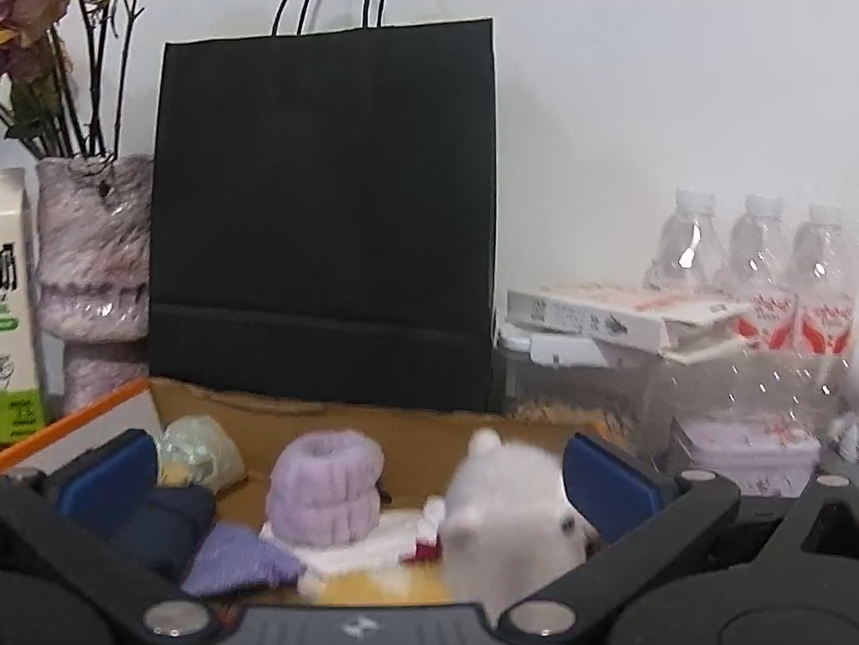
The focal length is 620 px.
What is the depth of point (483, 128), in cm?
36.4
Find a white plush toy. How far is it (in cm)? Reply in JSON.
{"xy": [511, 533], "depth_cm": 20.4}
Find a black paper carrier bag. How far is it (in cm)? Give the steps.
Pixel: (326, 181)
Edge pixels: (318, 400), (328, 32)
Apparent size = √((328 − 318)² + (400 − 32)²) = 368 px
Real size ≈ 25.1 cm
Distance from the camera = focal length × real size ÷ apparent size = 620 × 25.1 ÷ 368 = 42.3 cm
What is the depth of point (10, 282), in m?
0.444
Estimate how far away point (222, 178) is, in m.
0.427
